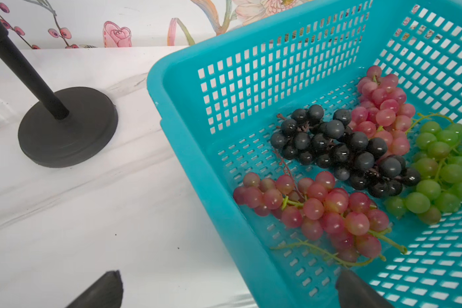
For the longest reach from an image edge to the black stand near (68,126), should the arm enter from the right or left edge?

right

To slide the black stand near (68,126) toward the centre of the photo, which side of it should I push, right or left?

left

